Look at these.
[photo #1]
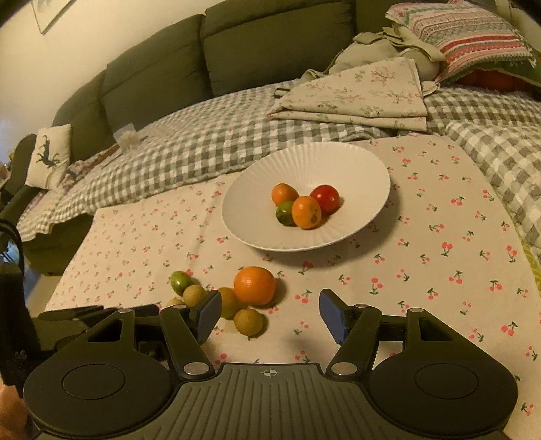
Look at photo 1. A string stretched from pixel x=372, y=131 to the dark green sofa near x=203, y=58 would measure 82.3 cm.
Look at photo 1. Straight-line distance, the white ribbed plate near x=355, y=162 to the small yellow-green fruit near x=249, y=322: 24.5 cm.
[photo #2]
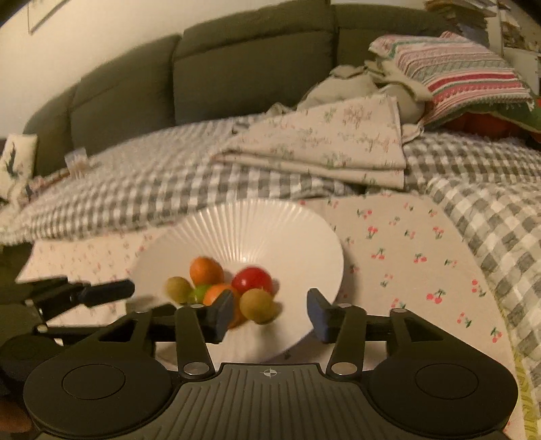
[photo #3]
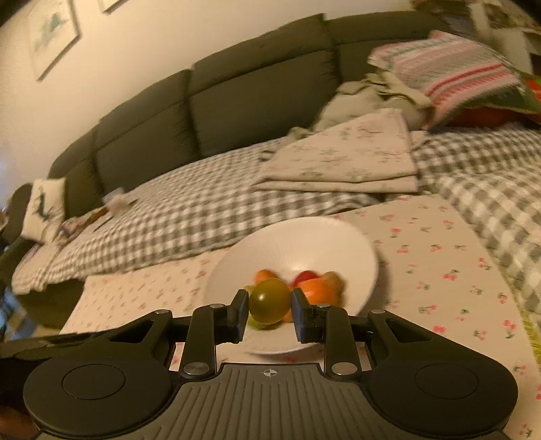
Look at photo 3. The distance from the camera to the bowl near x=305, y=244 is 35.0 cm.
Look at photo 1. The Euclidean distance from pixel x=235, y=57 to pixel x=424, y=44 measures 65.9 cm.
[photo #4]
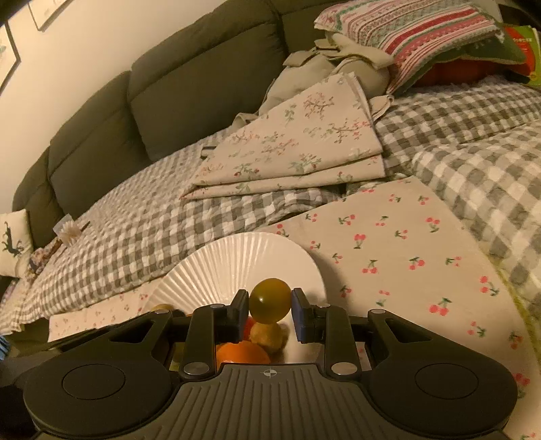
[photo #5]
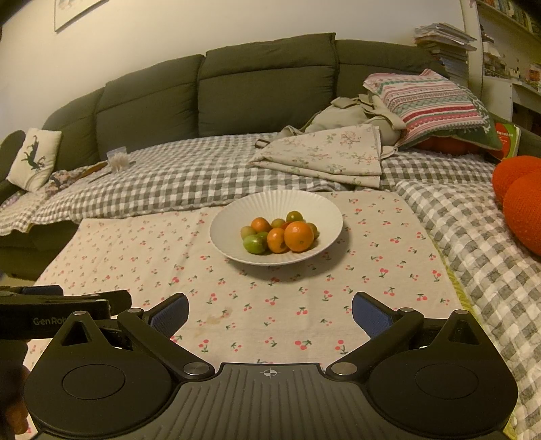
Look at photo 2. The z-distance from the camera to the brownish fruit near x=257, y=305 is 18.9 cm.
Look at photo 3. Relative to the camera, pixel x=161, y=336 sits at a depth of 7.2 cm.
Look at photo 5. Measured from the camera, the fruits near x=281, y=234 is 36.6 cm away.
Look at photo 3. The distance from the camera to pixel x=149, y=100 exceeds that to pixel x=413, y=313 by 69.4 cm.
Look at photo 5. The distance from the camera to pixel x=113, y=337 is 7.3 cm.
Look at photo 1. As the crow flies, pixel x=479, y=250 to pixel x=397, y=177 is 15.6 cm.
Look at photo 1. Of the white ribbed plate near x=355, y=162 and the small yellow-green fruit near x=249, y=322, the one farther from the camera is the white ribbed plate.
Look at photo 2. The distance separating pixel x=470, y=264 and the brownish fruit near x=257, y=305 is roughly 20.0 cm.
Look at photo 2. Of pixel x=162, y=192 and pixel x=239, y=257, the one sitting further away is pixel x=162, y=192.
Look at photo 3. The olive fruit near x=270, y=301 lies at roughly 12.9 cm from the camera.
